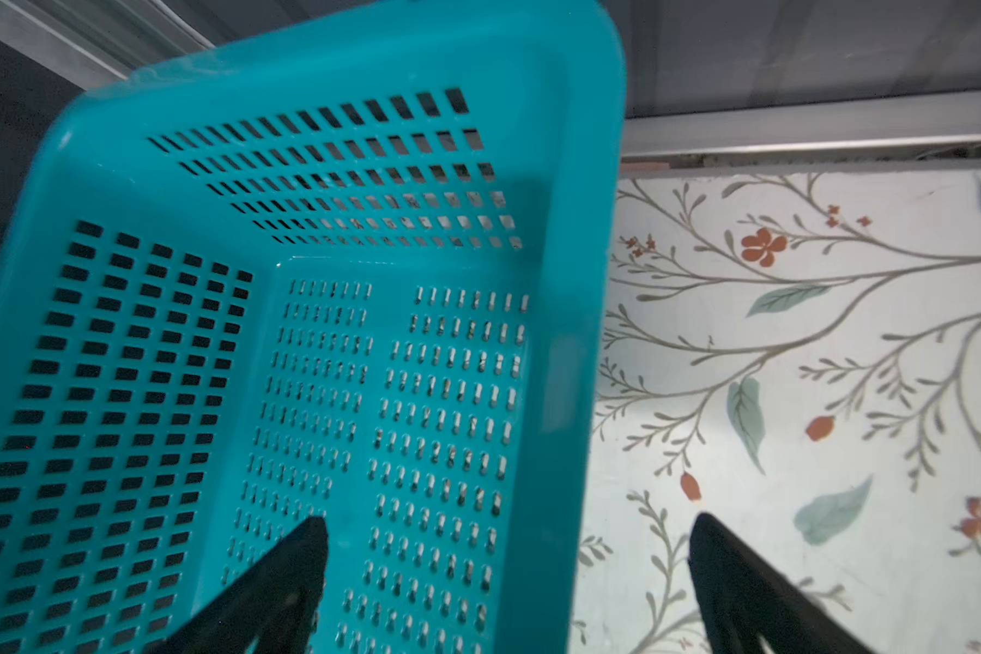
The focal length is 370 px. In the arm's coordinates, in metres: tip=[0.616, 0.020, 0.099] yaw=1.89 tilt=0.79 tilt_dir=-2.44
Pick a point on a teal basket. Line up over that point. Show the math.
Teal basket: at (570, 282)
Spot straight below the gripper: (563, 493)
Gap right in the picture ≈ 0.025 m
Gap up in the picture ≈ 0.052 m
Picture right, in the arm's axes = (cos(yaw), sin(yaw)) = (cos(1.89), sin(1.89)) = (-0.314, 0.949)
Picture up, in the arm's axes = (-sin(yaw), cos(yaw)) = (-0.949, -0.314)
Move = gap right × picture right + gap up × picture up = 0.025 × (-0.314, 0.949) + 0.052 × (-0.949, -0.314) = (-0.057, 0.007) m
New position = tip + move = (0.616, 0.020) + (-0.057, 0.007) = (0.559, 0.027) m
Length of the move = √((-0.057)² + 0.007²) = 0.057 m
Lined up before moving (within 0.02 m)? 0.057 ≥ 0.02, so no
